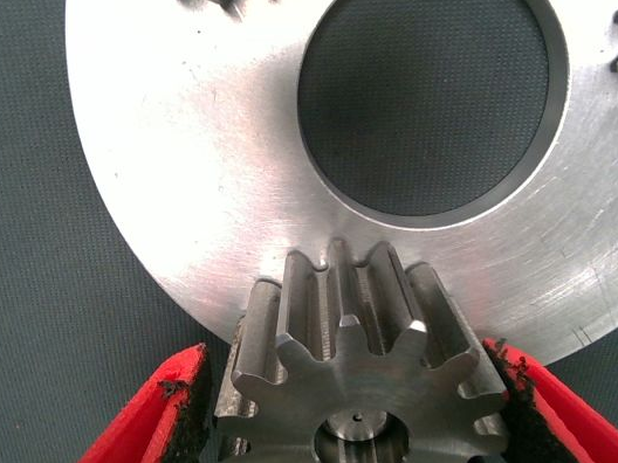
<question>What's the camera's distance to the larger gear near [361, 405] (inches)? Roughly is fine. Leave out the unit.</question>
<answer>3</answer>
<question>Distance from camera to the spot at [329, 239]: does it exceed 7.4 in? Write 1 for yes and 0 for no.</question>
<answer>0</answer>
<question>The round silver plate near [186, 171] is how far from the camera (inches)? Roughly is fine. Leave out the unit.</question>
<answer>4</answer>
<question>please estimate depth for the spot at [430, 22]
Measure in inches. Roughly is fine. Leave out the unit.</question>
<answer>3</answer>
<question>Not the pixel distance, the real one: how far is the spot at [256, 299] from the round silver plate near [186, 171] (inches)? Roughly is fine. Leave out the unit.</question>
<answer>1</answer>
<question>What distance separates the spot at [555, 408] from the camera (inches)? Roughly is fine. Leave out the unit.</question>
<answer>3</answer>
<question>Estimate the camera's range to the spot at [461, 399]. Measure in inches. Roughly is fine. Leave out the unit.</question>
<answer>3</answer>
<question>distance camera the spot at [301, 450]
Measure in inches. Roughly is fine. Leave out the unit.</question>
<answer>3</answer>
